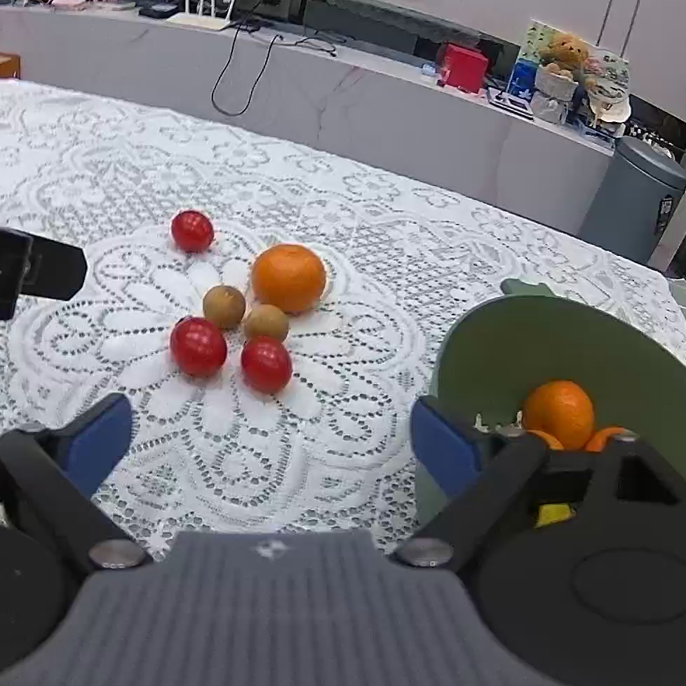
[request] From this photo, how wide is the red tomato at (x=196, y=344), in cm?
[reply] 3.2 centimetres.
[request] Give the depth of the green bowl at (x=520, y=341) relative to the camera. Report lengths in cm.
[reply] 26.7 centimetres.
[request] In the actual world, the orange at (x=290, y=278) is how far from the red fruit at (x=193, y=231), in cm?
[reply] 8.8 centimetres.
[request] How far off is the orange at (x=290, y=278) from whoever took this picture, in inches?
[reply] 12.8 inches.
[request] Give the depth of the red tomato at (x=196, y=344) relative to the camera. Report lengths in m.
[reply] 0.278 metres.
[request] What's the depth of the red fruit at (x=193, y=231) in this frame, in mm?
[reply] 372 millimetres.
